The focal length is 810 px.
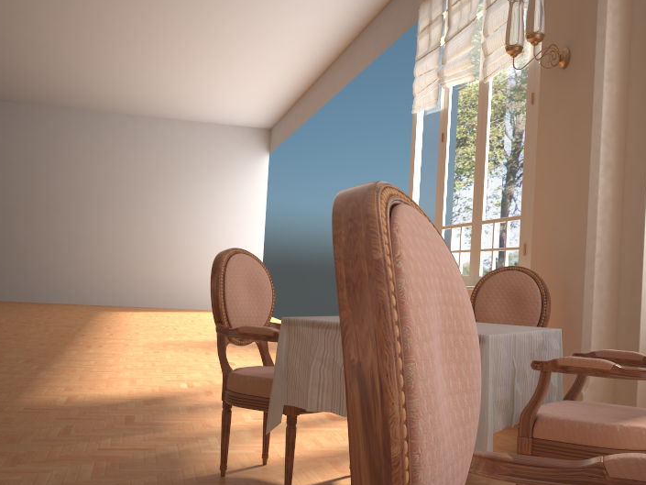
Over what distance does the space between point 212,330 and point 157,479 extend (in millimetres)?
8342

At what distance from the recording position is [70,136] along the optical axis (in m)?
17.0

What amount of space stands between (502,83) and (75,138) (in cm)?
1290

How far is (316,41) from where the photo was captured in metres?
11.0

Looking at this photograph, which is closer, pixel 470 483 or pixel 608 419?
pixel 608 419

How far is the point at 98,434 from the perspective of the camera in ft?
13.2

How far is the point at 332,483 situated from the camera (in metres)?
3.26

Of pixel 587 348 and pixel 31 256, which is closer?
pixel 587 348

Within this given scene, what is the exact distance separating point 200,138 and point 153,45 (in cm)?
577

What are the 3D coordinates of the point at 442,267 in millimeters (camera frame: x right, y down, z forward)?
(130, 27, 879)

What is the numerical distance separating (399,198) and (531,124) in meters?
4.68

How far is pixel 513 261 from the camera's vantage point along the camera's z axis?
545 centimetres

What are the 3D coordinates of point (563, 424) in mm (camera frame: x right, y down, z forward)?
(739, 559, 2458)

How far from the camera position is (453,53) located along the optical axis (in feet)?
21.8

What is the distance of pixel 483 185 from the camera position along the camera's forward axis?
19.7 ft

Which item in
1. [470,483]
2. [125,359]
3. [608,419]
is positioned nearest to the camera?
[608,419]

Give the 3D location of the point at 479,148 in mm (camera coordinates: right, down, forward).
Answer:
(1192, -718, 6133)

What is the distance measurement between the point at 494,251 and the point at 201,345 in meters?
4.37

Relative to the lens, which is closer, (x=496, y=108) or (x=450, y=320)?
(x=450, y=320)

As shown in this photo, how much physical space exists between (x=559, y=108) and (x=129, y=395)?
3.20m

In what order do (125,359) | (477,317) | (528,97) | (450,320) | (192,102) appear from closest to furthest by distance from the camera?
(450,320) → (477,317) → (528,97) → (125,359) → (192,102)

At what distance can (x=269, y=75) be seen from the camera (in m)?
13.1

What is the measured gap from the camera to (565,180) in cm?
381
